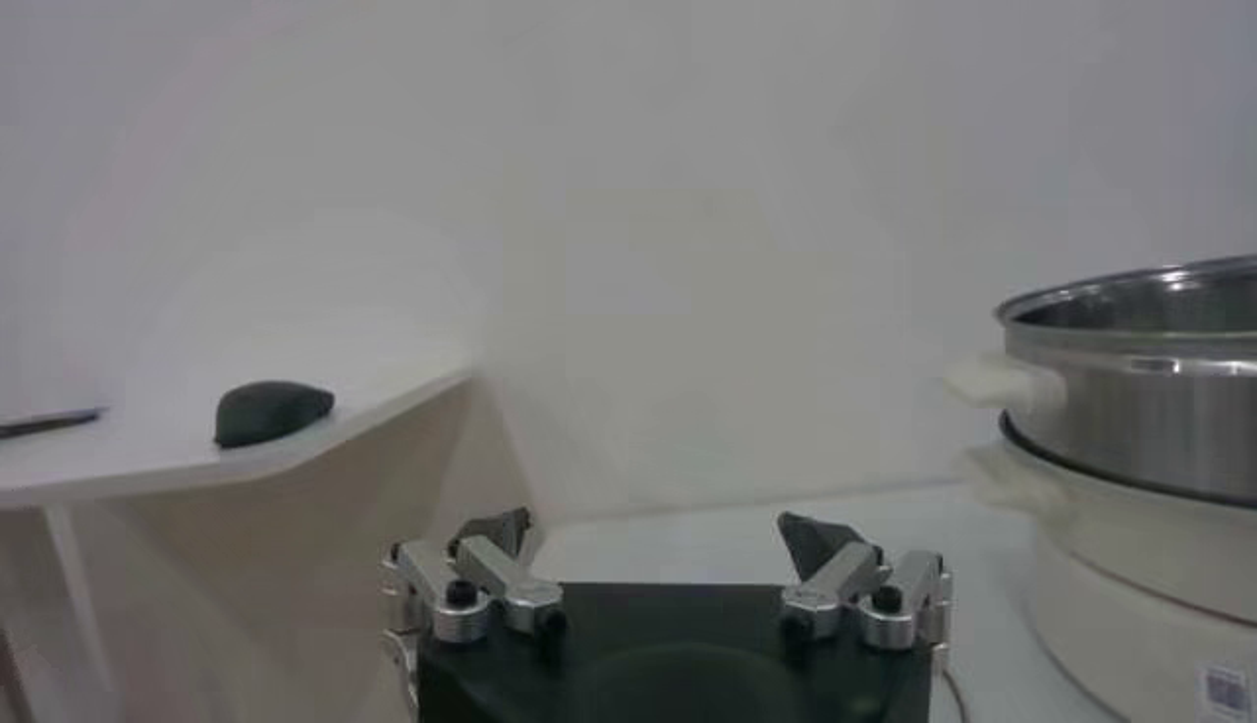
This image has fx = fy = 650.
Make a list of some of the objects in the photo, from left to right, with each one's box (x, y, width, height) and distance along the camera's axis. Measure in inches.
dark flat object: [0, 407, 106, 33], 33.4 in
dark flat object: [214, 381, 120, 67], 19.3 in
stainless steel steamer pot: [949, 255, 308, 252], 11.5 in
white electric cooker: [966, 442, 291, 281], 12.5 in

